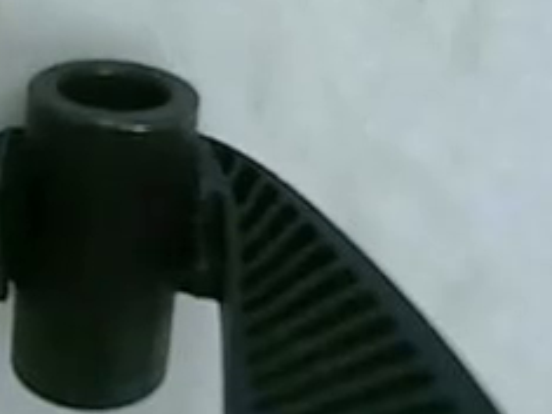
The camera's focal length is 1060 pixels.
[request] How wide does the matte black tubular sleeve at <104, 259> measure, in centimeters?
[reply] 2.0
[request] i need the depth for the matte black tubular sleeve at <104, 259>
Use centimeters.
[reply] 11.9
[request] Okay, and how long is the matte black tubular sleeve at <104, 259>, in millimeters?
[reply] 41
